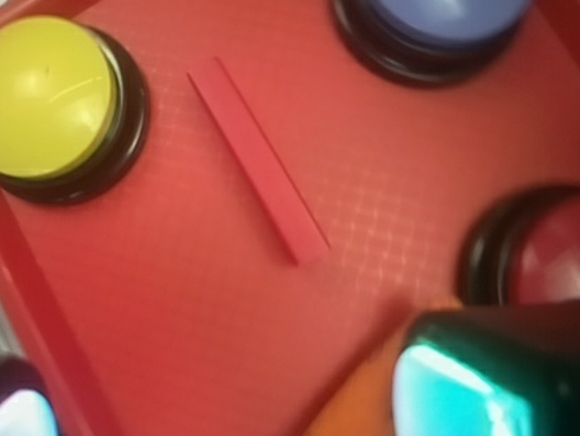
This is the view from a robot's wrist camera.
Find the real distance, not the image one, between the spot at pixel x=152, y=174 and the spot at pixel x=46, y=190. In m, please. My estimate is 0.047 m.
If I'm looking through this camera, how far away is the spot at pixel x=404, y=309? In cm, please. Close to 20.5 cm.
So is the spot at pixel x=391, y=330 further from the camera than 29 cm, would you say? No.
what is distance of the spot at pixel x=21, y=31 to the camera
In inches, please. It's roughly 6.8 in from the lens.
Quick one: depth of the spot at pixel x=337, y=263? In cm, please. It's about 20.6 cm away.
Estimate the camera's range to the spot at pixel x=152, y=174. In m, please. I'd estimate 0.206 m.
